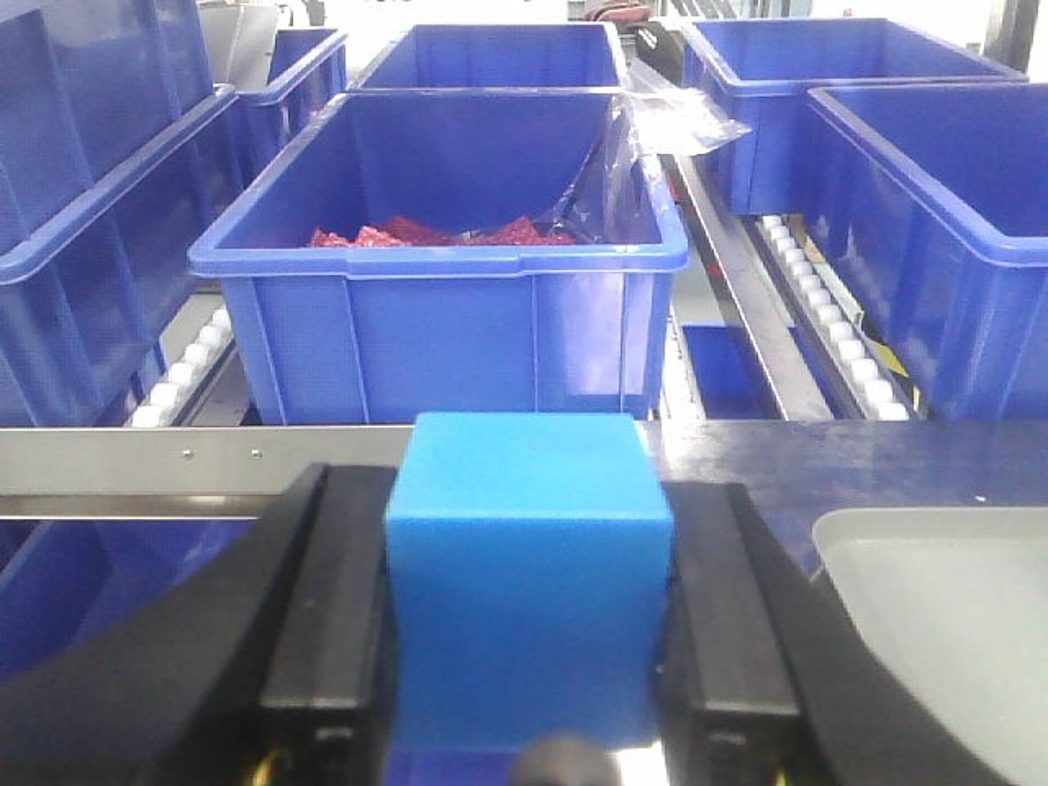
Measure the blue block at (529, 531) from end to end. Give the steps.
Physical size: about 4.4 cm
Edge pixels: (529, 415), (529, 740)
Apparent size = 740 - 415 = 325 px
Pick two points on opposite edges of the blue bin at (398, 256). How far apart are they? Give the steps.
Physical size: about 33.1 cm
Edge pixels: (192, 260), (685, 252)
Apparent size = sqrt((685 - 192)^2 + (260 - 252)^2) = 493 px
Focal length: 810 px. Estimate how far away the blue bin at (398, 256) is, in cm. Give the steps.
Distance = focal length * physical size / apparent size = 810 * 33.1 / 493 = 54.4 cm
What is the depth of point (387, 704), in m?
0.096
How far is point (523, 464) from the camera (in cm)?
10.3
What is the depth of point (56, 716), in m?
0.062
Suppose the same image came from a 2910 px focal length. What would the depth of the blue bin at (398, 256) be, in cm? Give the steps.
Distance = focal length * physical size / apparent size = 2910 * 33.1 / 493 = 195.4 cm
